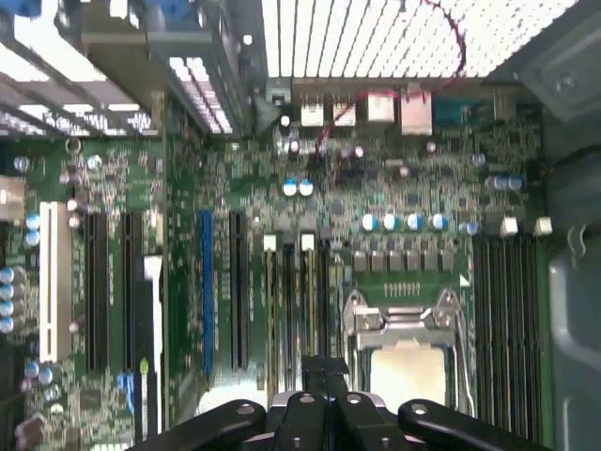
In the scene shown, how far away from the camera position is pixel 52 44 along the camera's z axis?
0.386 ft

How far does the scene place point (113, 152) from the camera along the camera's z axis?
0.714ft

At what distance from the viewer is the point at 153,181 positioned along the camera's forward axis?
0.218 meters

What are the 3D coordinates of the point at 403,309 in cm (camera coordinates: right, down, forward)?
(6.1, 4.6, 21.8)

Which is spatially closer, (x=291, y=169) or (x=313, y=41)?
(x=313, y=41)

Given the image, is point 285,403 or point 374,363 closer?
point 285,403

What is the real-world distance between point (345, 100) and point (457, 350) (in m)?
0.160

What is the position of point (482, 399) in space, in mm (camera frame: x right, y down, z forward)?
(109, 100, 219)

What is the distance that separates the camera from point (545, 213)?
0.747ft

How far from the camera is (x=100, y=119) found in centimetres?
18.5

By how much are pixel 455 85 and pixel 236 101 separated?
117 mm

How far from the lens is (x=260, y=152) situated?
8.70 inches

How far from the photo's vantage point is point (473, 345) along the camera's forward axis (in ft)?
0.726

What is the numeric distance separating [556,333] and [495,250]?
63mm

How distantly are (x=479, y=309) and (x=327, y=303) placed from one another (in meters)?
0.091

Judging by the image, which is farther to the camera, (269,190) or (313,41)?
(269,190)

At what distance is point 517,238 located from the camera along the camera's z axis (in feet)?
0.717

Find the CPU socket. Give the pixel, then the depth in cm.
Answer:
(404, 343), 21.4 cm
